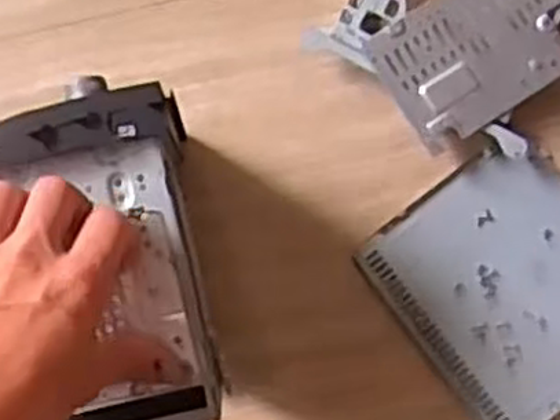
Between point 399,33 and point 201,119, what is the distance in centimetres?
15.1

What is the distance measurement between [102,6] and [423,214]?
0.895ft

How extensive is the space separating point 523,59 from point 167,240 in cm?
28.9

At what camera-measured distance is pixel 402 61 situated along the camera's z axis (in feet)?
2.202

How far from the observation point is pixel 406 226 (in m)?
0.690

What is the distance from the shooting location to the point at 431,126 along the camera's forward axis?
0.669 metres

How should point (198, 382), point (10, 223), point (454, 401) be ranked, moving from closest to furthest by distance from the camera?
point (10, 223) < point (198, 382) < point (454, 401)

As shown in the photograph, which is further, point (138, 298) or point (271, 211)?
point (271, 211)

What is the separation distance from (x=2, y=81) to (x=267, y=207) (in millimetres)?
207

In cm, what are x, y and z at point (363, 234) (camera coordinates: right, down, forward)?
(5.8, 1.7, 68.8)

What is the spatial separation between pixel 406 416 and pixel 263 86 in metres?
0.250

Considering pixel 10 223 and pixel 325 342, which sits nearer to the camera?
pixel 10 223

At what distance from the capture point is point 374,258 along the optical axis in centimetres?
68.8

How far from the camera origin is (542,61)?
0.663 m

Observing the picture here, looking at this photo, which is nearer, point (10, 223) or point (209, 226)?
point (10, 223)

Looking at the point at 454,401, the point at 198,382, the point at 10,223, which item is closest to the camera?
the point at 10,223

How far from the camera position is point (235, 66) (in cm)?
70.5

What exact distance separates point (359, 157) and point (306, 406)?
0.176 meters

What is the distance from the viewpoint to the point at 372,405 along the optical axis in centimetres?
68.1

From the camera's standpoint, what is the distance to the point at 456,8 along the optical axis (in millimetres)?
674

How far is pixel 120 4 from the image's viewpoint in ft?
2.364

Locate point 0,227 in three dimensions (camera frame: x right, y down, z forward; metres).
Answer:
(-0.127, 0.008, 0.459)

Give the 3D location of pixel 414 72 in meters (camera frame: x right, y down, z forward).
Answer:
(0.091, -0.093, 0.670)
